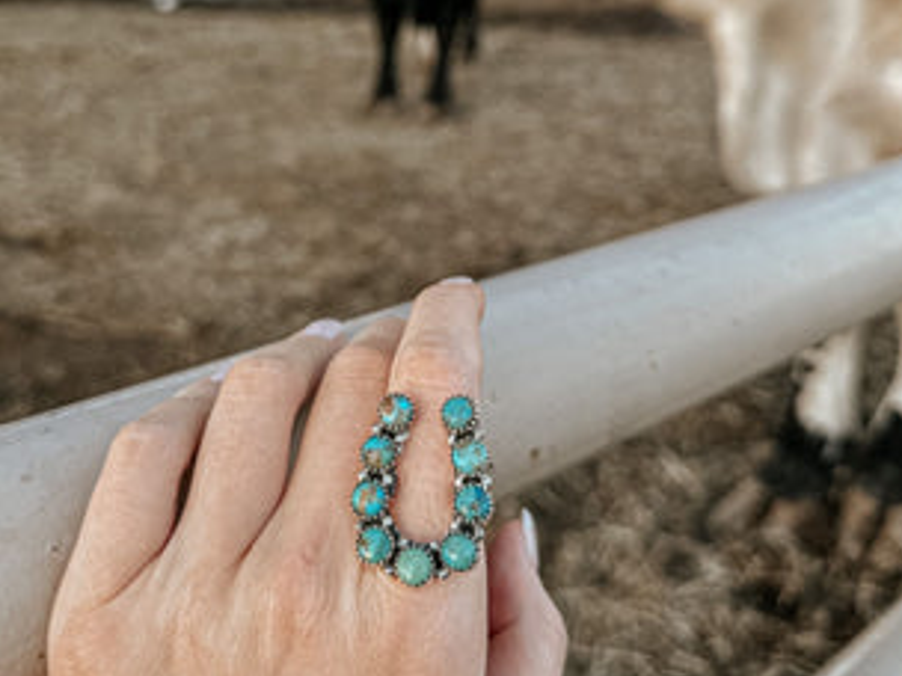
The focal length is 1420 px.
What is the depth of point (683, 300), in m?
0.332
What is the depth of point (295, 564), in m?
0.266
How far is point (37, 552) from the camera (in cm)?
26.3
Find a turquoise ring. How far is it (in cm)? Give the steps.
Pixel: (387, 481)
Edges: (413, 585), (449, 398)
Size in pixels = √((449 − 413)² + (585 − 398)²) = 190 px
True size ≈ 3.6 cm
Depth = focal length × true size ÷ size in pixels = 1420 × 3.6 ÷ 190 = 26.9 cm
